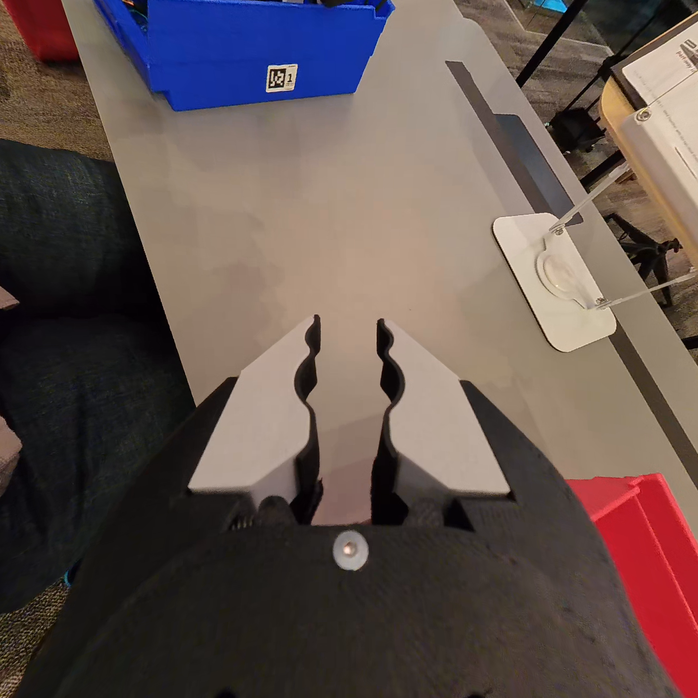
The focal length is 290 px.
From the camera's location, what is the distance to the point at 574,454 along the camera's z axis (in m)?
0.368

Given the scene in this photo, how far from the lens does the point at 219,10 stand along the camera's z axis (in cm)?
26.8

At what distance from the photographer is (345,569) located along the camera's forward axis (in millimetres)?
48

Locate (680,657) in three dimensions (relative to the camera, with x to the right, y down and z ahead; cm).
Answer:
(29.5, 27.4, 26.0)

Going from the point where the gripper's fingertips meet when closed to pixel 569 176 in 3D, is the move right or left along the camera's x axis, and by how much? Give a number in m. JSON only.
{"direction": "right", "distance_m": 0.431}

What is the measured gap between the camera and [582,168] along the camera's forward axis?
203.6 cm

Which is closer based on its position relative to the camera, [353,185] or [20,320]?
[20,320]

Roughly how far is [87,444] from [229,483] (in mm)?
280

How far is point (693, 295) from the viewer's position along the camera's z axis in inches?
78.91

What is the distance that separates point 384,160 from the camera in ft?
1.381

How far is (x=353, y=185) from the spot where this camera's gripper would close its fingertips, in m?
0.310

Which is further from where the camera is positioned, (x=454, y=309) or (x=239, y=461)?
(x=454, y=309)

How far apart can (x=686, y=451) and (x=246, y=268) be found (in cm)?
66.6

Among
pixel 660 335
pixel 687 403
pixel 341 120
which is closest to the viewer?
pixel 341 120

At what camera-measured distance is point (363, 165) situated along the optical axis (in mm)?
403

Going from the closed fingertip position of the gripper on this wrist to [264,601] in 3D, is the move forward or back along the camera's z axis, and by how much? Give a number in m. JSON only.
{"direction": "back", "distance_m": 0.109}

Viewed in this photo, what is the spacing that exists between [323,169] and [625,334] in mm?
536

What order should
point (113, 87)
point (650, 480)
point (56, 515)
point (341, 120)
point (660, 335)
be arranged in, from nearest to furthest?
point (56, 515) → point (650, 480) → point (113, 87) → point (341, 120) → point (660, 335)

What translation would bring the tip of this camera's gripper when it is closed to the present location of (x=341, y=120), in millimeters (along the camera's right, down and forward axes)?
(-11, -310, 265)

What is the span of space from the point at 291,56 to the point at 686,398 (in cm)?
75.9

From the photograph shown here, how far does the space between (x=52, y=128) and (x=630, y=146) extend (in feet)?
5.109

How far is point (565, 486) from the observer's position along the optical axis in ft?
0.210

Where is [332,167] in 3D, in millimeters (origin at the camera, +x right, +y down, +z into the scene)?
(-22, -238, 385)

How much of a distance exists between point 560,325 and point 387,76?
48.6 centimetres

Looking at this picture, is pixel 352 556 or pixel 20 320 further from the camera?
pixel 20 320

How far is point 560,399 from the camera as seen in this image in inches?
15.30

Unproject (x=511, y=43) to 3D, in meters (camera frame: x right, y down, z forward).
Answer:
(1.257, -2.359, 2.263)
